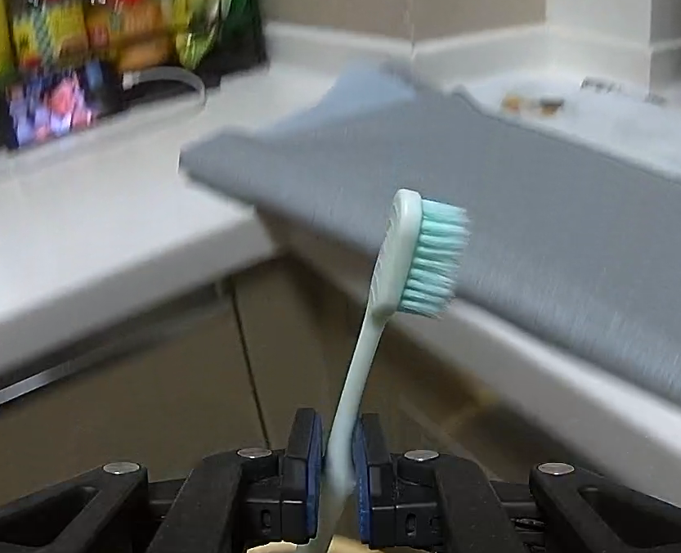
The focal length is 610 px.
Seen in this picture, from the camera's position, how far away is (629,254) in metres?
0.308

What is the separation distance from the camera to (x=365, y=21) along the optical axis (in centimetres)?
64.6

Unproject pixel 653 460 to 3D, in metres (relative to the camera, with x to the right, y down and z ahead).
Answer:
(0.130, 0.076, 0.222)

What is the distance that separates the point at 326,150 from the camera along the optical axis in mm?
465

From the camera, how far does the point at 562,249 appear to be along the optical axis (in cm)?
31.1

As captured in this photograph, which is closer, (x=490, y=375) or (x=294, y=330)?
(x=490, y=375)

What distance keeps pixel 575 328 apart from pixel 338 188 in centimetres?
18.1

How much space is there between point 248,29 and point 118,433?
0.588 metres

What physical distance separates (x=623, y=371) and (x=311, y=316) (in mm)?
304

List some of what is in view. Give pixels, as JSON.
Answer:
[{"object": "toothbrush", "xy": [387, 308]}]

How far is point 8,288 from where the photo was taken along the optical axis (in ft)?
1.225

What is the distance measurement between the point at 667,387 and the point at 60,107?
0.713m

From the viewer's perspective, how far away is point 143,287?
393 millimetres

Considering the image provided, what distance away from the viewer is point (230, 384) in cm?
48.4

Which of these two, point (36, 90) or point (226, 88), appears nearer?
point (36, 90)

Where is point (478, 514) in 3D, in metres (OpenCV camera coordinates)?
(0.019, 0.033, 0.079)

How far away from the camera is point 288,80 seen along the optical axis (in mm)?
770
